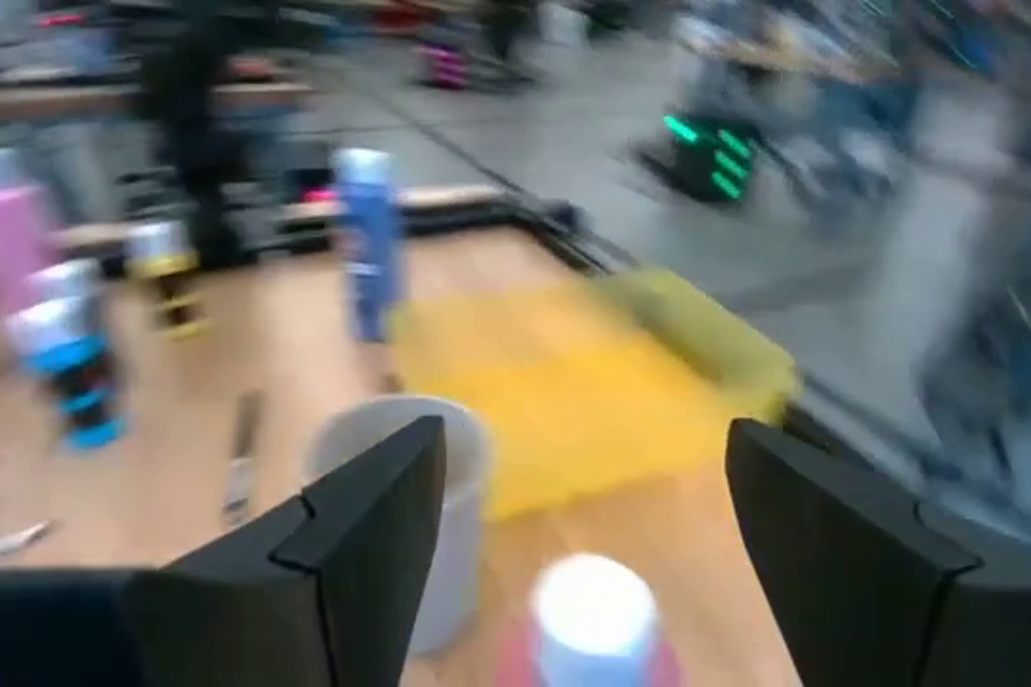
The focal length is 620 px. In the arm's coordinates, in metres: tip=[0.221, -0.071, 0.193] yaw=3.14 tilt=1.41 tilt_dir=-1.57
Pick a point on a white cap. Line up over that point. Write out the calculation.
White cap: at (590, 603)
Where the gripper would land: (587, 652)
Offset right in the image ≈ 0.002 m
Offset up in the image ≈ 0.012 m
Image right, in the arm's axes = (cos(yaw), sin(yaw)) = (cos(3.14), sin(3.14)) = (-1.000, 0.002)
Image up, in the arm's axes = (-sin(yaw), cos(yaw)) = (-0.002, -1.000)
Move = offset right · image right + offset up · image up = 0.002 · (-1.000, 0.002) + 0.012 · (-0.002, -1.000) = (-0.002, -0.012) m
Target = tip + move = (0.221, -0.071) + (-0.002, -0.012) = (0.219, -0.083) m
Distance to move = √((-0.002)² + (-0.012)²) = 0.012 m
Lined up before moving (within 0.02 m)? 0.012 < 0.02, so yes
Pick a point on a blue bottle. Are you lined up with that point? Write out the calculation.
Blue bottle: at (371, 231)
Where the gripper would land: (587, 652)
Offset right in the image ≈ -0.147 m
Offset up in the image ≈ 0.400 m
Image right, in the arm's axes = (cos(yaw), sin(yaw)) = (cos(3.14), sin(3.14)) = (-1.000, 0.002)
Image up, in the arm's axes = (-sin(yaw), cos(yaw)) = (-0.002, -1.000)
Move = offset right · image right + offset up · image up = -0.147 · (-1.000, 0.002) + 0.400 · (-0.002, -1.000) = (0.146, -0.400) m
Target = tip + move = (0.221, -0.071) + (0.146, -0.400) = (0.367, -0.471) m
Distance to move = √(0.146² + (-0.400)²) = 0.426 m
Lined up (within 0.02 m)? 0.426 ≥ 0.02, so no
